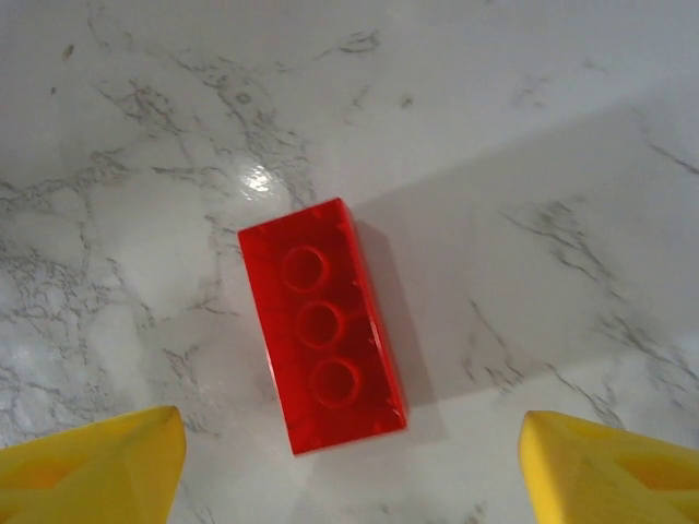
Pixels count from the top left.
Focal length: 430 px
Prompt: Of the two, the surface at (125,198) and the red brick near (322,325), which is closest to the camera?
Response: the red brick near (322,325)

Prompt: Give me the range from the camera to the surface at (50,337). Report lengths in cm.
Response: ~15.7 cm

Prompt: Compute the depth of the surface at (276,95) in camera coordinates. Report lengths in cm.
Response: ~14.8 cm

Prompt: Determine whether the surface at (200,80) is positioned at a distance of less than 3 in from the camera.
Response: no

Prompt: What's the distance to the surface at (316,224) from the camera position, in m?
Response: ~0.119 m

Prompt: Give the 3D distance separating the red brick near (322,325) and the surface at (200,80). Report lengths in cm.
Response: ~10.3 cm

